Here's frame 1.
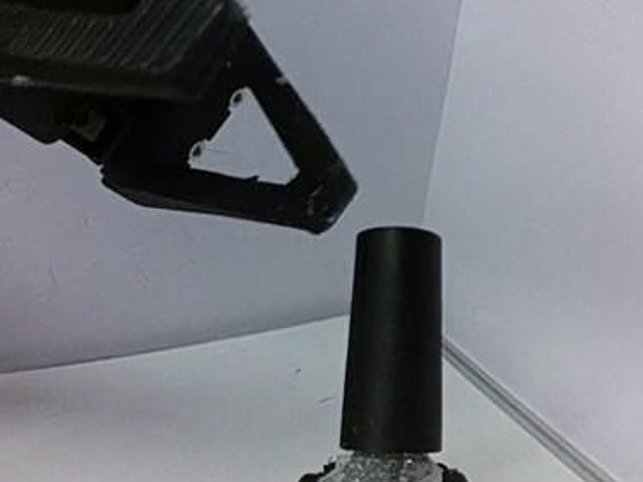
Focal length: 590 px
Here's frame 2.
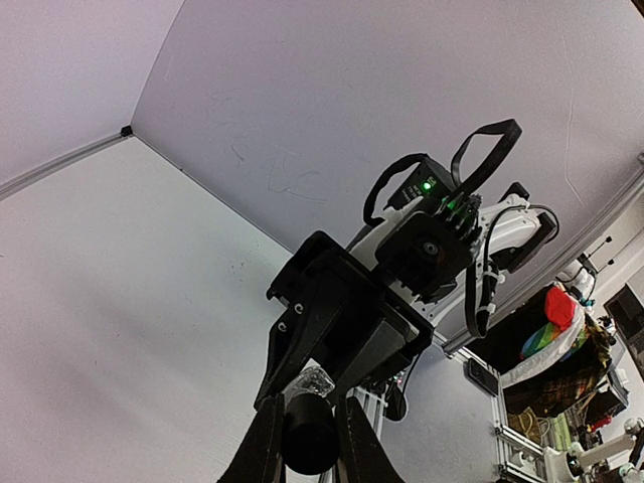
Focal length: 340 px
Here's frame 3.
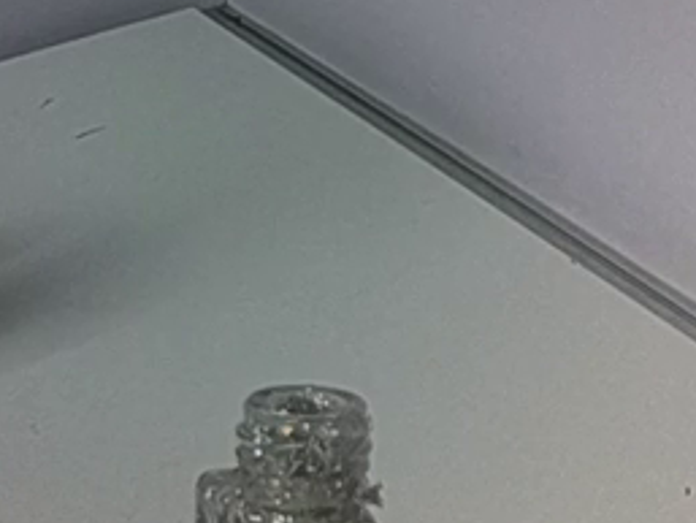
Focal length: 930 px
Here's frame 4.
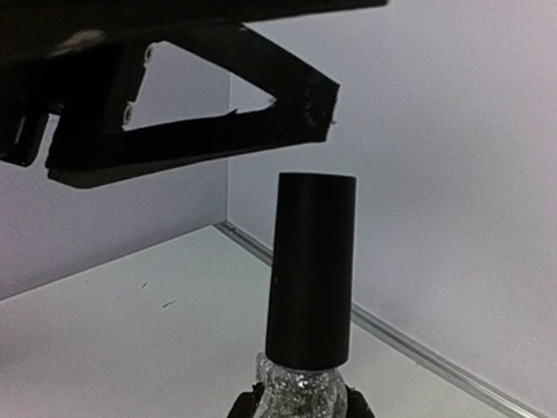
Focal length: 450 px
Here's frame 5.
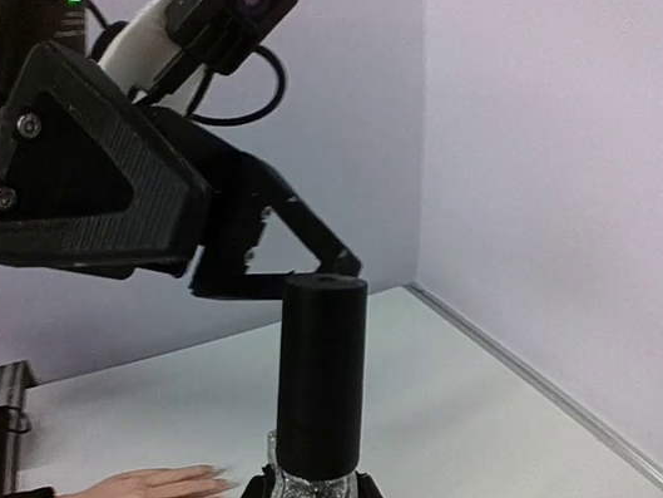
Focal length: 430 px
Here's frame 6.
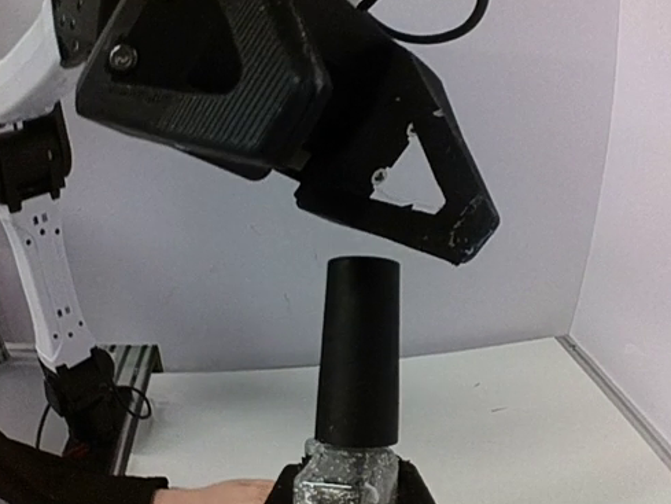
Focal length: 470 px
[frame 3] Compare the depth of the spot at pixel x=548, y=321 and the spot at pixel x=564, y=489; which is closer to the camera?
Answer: spot at pixel x=564, y=489
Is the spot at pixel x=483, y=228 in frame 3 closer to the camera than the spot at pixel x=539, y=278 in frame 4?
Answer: no
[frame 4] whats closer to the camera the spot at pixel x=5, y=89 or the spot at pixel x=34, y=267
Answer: spot at pixel x=5, y=89
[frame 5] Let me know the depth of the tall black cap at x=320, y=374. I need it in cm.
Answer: 7.3
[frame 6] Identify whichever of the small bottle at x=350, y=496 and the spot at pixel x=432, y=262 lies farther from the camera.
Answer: spot at pixel x=432, y=262
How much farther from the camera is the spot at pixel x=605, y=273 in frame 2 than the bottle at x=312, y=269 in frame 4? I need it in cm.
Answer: 351.5
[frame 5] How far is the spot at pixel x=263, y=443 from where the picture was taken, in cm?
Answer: 48.6
